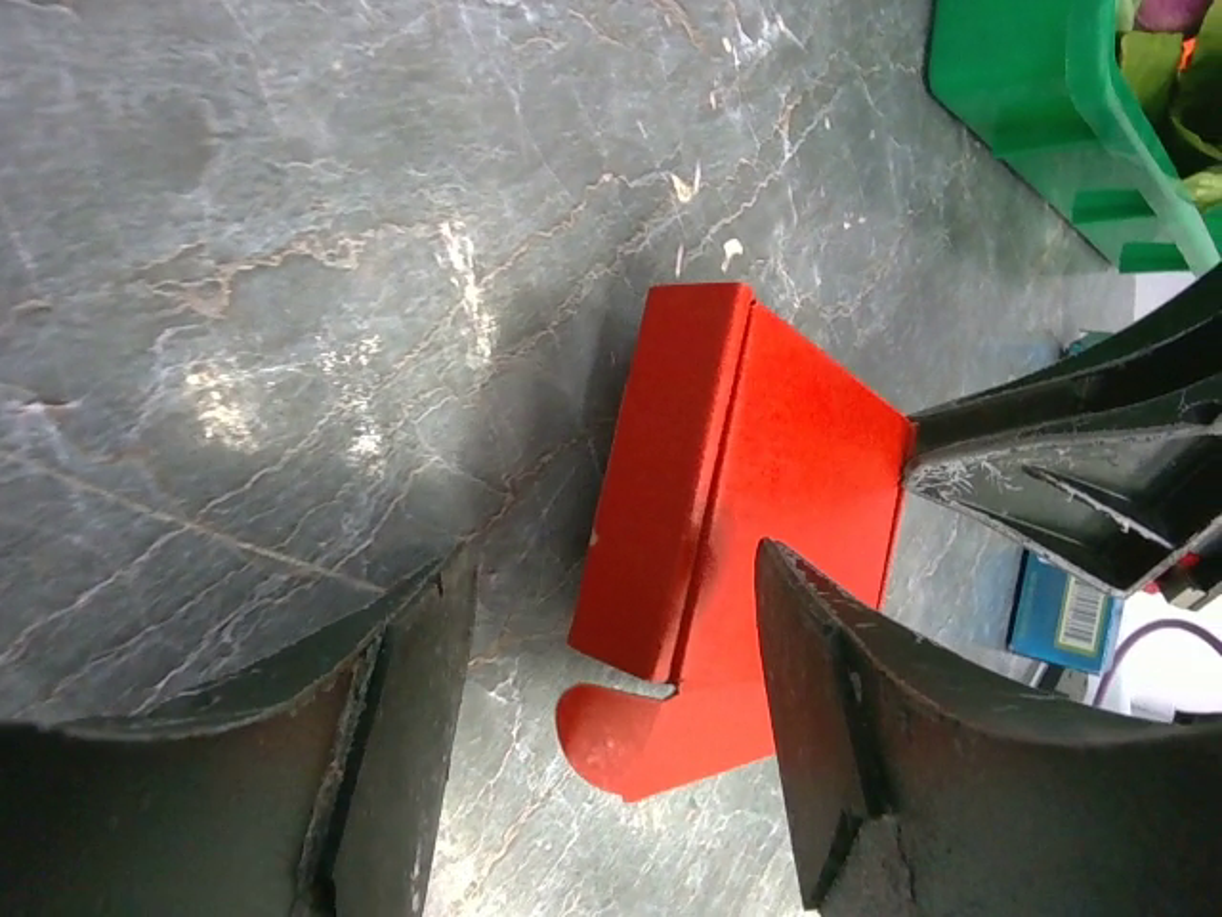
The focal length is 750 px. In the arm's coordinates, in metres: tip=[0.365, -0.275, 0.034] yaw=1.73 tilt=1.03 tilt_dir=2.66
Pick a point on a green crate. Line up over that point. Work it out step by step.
Green crate: pixel (1024, 71)
Spot straight below the gripper: (581, 551)
Error right in the image: about 0.179 m
Error up in the image: about 0.137 m
Image right, in the arm's axes = (cos(yaw), sin(yaw)) = (cos(1.73), sin(1.73)) = (-0.159, 0.987)
Image up, in the arm's axes = (-sin(yaw), cos(yaw)) = (-0.987, -0.159)
Move = error right * image right + error up * image up = 0.179 * (-0.159, 0.987) + 0.137 * (-0.987, -0.159) = (-0.164, 0.155) m
Goal = tip + move = (0.365, -0.275) + (-0.164, 0.155) = (0.201, -0.120) m
Distance to move = sqrt((-0.164)^2 + 0.155^2) = 0.226 m
Lined up to begin with (within 0.02 m)? 0.226 >= 0.02, so no
